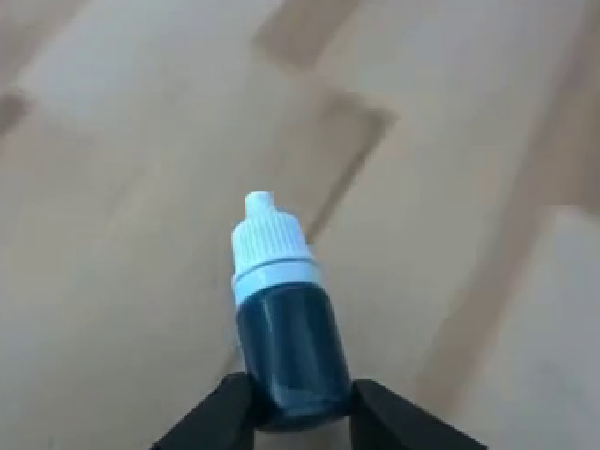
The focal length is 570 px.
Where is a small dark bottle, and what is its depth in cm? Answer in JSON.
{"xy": [292, 332], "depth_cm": 10.0}
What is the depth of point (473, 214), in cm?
13.5
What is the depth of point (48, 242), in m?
0.129
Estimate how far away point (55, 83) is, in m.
0.145
